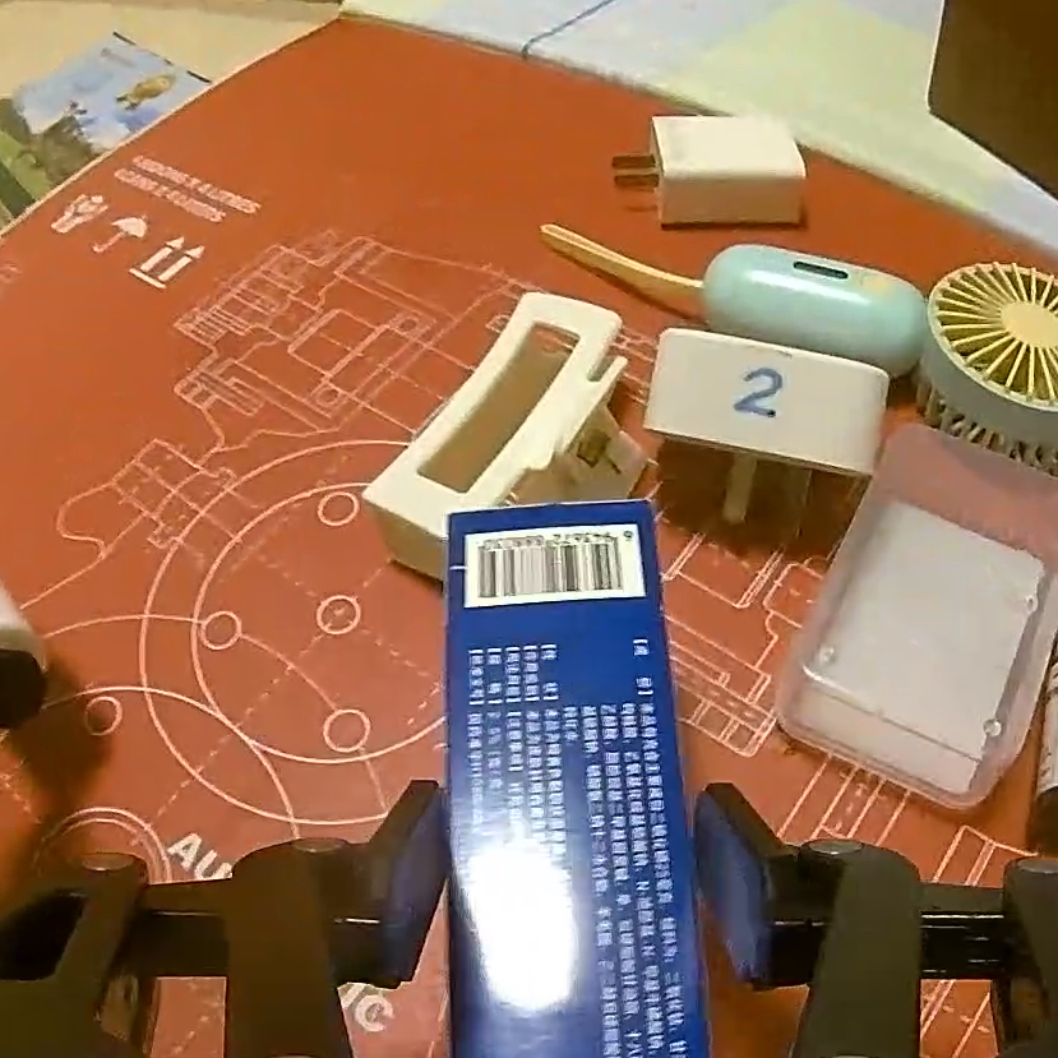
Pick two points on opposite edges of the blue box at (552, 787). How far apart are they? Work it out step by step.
True size ≈ 3.3 cm
Opposite edges: (448, 792), (681, 782)
Size in pixels = √((681 - 448)² + (792 - 782)²) = 233 px
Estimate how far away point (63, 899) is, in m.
0.079
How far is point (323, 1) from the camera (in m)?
1.010
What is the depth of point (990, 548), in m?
0.240
